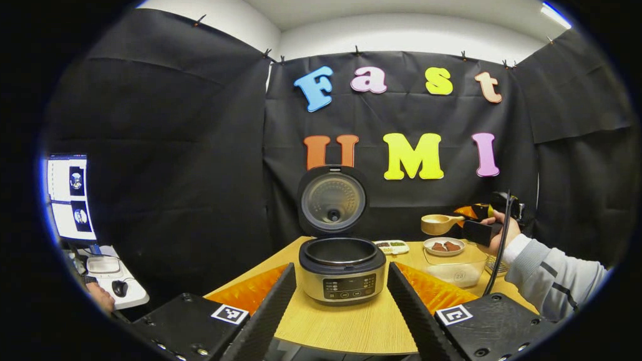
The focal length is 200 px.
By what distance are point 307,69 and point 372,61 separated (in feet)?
1.438

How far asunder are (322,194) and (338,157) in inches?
21.02

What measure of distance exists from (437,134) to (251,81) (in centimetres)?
118.2

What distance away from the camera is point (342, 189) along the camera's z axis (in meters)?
0.602

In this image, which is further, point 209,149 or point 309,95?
point 309,95

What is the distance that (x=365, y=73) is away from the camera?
1.062m

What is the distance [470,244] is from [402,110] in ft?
2.919

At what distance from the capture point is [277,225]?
117.5cm

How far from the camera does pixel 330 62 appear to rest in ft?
3.681

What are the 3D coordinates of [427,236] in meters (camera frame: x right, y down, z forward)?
(0.582, 0.361, 0.954)

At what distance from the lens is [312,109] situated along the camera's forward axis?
113.8 centimetres

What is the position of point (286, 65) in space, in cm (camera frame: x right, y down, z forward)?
(-28.1, -93.6, 119.6)

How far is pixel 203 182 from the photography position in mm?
875

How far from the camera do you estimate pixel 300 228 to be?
114.2cm

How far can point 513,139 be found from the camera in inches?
28.03

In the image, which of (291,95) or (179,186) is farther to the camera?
(291,95)

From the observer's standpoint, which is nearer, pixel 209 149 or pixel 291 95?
pixel 209 149

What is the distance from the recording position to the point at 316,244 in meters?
0.550

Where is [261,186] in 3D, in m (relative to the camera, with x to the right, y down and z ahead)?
(-0.363, 0.042, 1.163)

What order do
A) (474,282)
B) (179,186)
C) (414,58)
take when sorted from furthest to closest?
(414,58) → (179,186) → (474,282)

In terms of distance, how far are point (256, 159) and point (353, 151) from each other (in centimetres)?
57.2

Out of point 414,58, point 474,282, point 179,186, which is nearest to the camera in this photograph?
point 474,282

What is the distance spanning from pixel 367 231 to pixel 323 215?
1.700 ft
